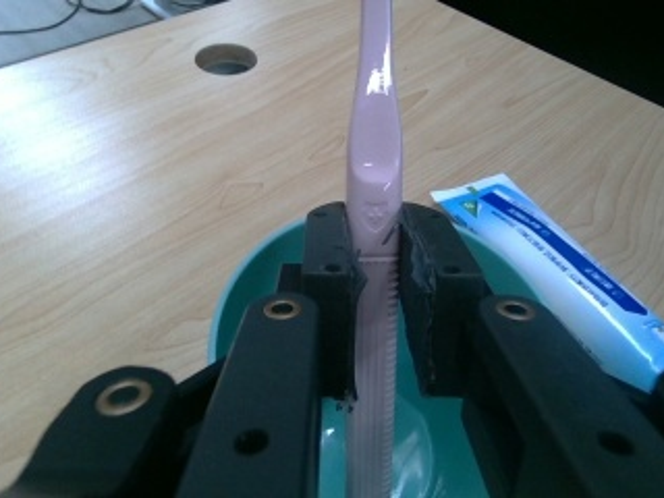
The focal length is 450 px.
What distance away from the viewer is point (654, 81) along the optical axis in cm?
48.6

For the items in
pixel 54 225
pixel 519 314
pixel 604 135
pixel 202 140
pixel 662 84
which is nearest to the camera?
pixel 519 314

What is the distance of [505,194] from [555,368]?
0.23 metres

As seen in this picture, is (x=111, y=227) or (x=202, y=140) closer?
(x=111, y=227)

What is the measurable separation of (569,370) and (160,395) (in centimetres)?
5.6

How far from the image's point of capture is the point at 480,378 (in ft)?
0.25

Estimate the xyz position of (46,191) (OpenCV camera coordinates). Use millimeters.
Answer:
(-162, -32, 260)

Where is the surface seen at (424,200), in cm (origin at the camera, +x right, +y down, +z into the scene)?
(5.8, -3.0, 28.1)

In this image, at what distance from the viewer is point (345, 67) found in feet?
1.22

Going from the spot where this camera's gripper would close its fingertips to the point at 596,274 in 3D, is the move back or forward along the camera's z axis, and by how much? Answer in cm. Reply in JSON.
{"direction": "forward", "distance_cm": 10.7}

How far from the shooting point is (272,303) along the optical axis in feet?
0.25

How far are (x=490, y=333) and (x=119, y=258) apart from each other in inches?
8.42

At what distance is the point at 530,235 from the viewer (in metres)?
0.24

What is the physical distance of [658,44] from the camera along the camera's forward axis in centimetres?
46.9

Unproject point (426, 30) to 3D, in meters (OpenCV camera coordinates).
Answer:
(0.090, -0.207, 0.422)

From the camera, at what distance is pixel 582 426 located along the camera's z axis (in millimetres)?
52

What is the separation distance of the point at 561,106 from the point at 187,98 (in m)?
0.29

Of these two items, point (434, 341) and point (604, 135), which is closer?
point (434, 341)

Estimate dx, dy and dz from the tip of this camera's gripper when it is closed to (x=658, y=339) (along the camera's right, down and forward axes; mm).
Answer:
(130, 38, 80)

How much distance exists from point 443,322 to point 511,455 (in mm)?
23

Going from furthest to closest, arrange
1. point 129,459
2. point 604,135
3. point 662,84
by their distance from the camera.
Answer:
point 662,84, point 604,135, point 129,459

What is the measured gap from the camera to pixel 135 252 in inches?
9.41

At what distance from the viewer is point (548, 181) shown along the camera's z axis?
303mm

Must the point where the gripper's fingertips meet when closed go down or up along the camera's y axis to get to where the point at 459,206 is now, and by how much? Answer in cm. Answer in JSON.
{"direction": "up", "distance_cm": 2.7}

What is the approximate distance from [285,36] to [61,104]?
0.617 feet

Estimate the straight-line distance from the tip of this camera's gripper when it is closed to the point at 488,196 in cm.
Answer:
18.4

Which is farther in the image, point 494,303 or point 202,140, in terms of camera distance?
point 202,140
